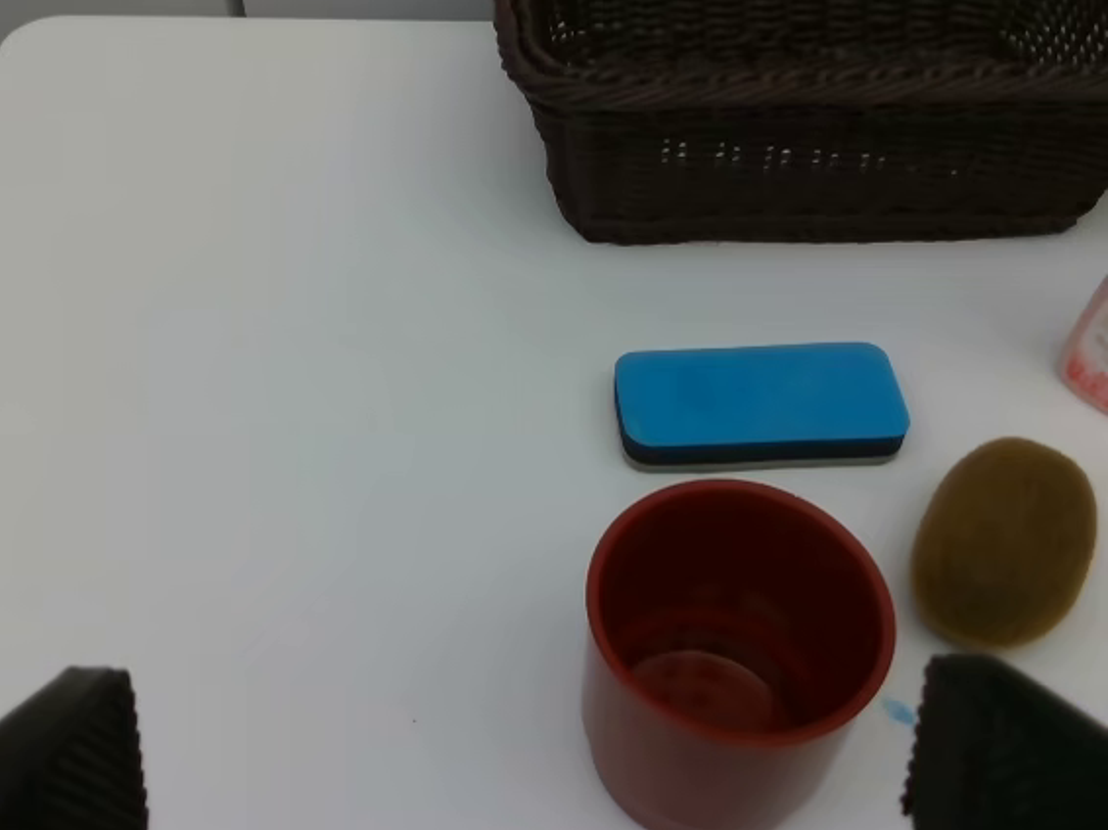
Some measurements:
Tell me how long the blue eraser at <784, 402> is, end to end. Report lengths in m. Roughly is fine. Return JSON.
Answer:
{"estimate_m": 0.11}
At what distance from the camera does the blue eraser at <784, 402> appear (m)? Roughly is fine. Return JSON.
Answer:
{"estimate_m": 0.48}
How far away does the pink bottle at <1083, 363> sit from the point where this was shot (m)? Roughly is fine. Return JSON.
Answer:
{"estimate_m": 0.50}
